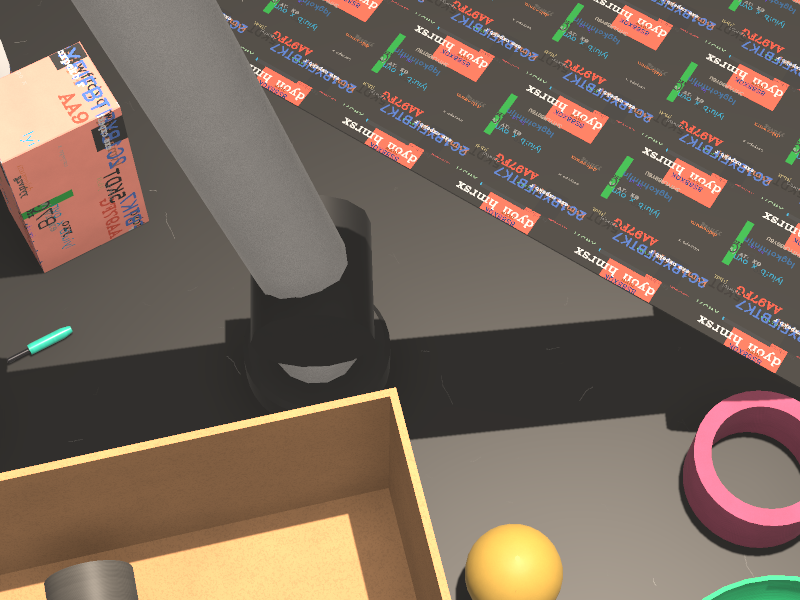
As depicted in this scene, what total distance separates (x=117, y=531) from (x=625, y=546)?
0.35 m

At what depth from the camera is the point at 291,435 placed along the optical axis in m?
1.05

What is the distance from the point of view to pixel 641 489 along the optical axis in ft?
3.91

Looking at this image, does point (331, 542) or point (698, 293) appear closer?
point (331, 542)

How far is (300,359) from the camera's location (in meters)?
1.12

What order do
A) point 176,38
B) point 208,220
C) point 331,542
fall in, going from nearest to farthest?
point 176,38, point 331,542, point 208,220

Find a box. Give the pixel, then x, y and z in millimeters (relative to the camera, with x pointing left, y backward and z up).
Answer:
[66,158], at (232, -1155, 99)

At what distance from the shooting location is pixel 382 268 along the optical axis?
126.8 cm

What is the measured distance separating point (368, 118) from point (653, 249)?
417mm

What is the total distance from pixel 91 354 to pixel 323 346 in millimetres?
223

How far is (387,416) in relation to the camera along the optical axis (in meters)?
1.06

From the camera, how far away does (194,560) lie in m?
1.16

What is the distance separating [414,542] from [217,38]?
0.39m

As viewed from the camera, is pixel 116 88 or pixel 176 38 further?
pixel 116 88

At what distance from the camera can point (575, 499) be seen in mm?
1187

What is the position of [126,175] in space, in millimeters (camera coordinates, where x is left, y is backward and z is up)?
(200, -1214, 91)

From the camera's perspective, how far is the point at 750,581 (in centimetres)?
108.6

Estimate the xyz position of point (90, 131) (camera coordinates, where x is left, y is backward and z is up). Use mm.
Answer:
(214, -1144, 116)
